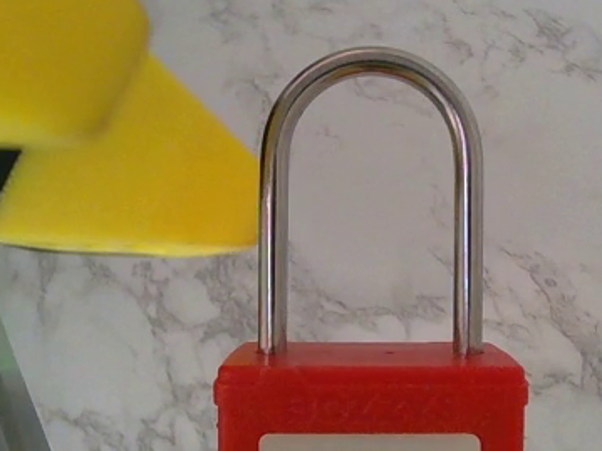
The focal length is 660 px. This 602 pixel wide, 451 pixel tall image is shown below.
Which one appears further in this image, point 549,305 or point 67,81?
point 549,305

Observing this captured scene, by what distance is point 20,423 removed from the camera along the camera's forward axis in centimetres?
34.6

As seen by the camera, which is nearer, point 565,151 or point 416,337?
point 416,337

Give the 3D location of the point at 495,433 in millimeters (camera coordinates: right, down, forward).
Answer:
(23, 25, 75)

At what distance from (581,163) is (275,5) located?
26.9 cm

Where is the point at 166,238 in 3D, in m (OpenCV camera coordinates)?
(-0.028, 0.003, 0.141)

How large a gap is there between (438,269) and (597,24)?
0.196 meters

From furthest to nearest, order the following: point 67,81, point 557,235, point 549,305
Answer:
1. point 557,235
2. point 549,305
3. point 67,81

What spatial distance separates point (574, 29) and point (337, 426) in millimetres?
384

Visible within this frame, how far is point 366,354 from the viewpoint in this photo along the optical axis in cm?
8.6

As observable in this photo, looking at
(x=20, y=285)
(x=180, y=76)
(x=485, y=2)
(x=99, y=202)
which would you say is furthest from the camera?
(x=180, y=76)

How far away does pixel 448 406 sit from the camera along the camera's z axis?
7.6 centimetres

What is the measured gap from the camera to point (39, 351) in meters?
0.368

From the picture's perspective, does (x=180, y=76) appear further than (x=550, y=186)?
Yes

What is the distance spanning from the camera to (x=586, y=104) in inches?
14.00

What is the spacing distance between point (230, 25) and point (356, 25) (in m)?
0.101

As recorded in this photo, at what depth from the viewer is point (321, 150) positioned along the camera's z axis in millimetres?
396

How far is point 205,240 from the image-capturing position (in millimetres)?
143

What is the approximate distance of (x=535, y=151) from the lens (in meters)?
0.347

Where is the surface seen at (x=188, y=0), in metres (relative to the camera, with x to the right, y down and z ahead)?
(-0.088, -0.179, 0.542)

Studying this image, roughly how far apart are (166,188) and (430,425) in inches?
3.06

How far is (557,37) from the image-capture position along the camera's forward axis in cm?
39.4

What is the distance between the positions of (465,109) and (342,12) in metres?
0.411
